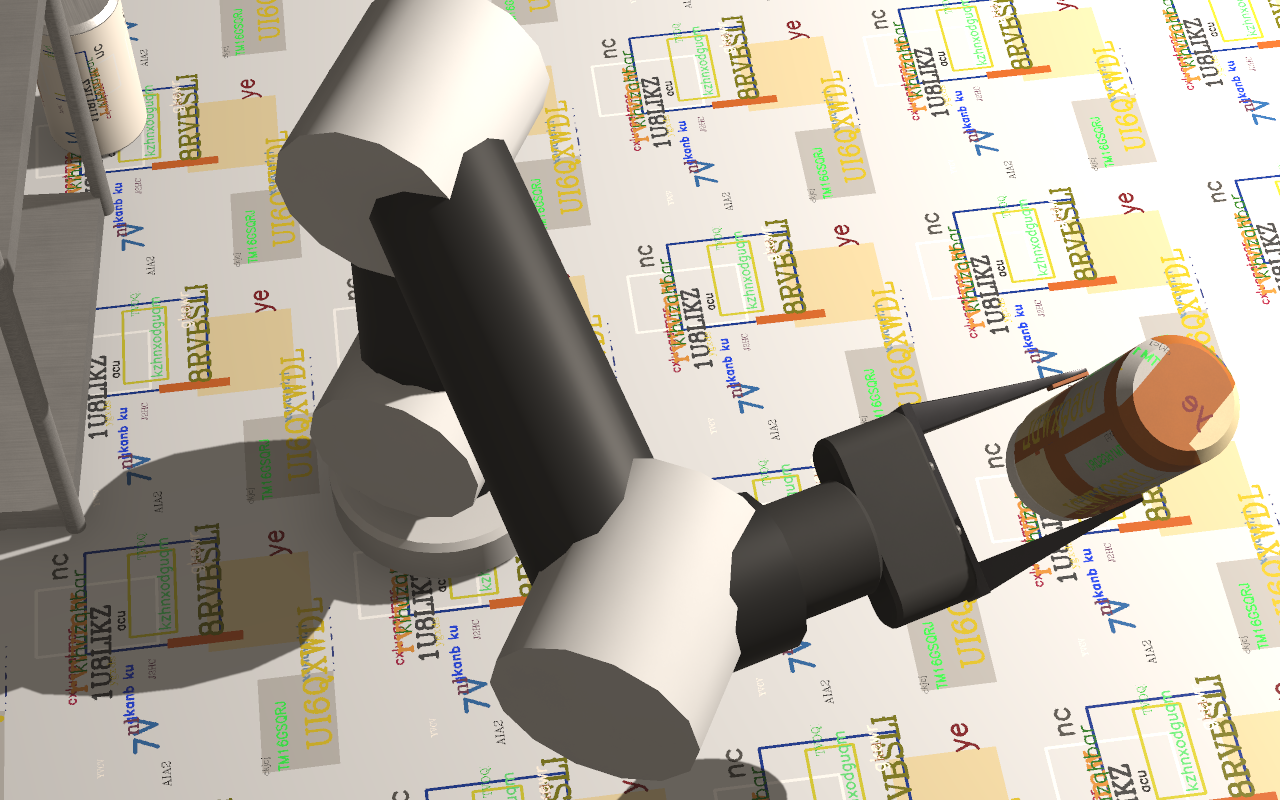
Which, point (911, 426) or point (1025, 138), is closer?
point (911, 426)

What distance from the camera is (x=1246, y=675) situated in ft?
5.17

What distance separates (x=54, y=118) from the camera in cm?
181.1

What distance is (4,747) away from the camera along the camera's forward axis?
61.40 inches

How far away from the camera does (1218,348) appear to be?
1.72 m

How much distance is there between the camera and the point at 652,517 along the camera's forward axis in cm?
127.0

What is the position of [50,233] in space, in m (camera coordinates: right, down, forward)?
(-0.383, -0.108, 1.770)

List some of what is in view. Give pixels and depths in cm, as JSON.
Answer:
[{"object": "jar", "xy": [1124, 429], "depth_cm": 131.2}]

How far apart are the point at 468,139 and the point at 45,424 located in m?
0.36

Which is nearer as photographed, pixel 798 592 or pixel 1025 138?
pixel 798 592

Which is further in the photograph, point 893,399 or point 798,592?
point 893,399

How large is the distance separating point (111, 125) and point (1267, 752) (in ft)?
2.78

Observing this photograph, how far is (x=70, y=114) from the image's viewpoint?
1728 millimetres

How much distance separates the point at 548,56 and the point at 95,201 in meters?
0.33

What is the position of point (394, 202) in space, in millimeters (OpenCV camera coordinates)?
(-122, -98, 1356)

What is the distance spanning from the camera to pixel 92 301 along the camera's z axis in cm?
174.4

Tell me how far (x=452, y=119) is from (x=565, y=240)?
43.3cm

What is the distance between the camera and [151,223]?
5.899ft
